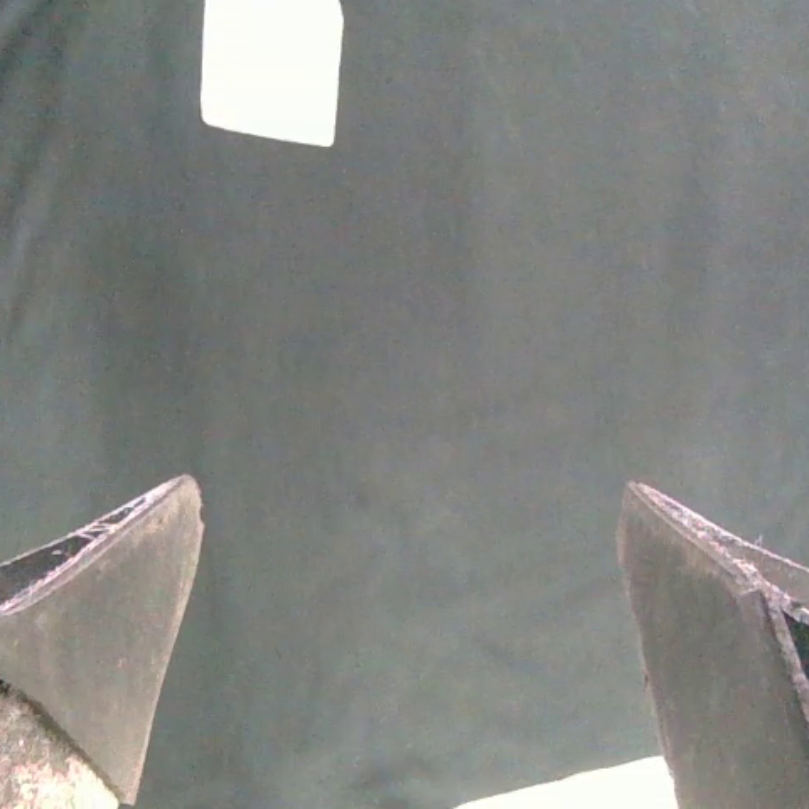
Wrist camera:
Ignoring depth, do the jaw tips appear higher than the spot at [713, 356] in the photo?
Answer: No.
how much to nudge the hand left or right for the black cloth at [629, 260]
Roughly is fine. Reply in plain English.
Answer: It comes to 10 cm right.
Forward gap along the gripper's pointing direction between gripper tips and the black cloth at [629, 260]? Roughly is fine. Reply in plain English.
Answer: Something like 19 cm.
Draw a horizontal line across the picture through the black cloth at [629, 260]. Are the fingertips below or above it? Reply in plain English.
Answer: In the picture, the fingertips are below the black cloth at [629, 260].
